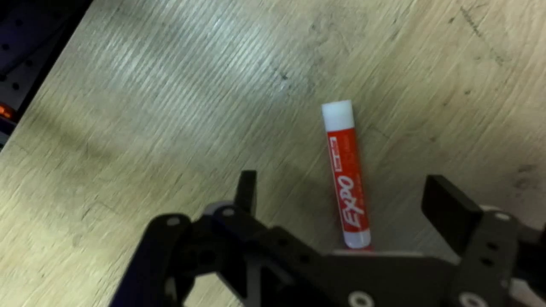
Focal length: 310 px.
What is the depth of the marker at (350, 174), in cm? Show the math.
Real size ≈ 1.6 cm
Edges: (333, 177), (360, 173)
Apparent size = √((360 − 333)² + (177 − 173)²) = 27 px
Depth = focal length × real size ÷ apparent size = 310 × 1.6 ÷ 27 = 18.4 cm
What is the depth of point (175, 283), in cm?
9.6
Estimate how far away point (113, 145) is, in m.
0.207
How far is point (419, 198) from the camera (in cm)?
20.4
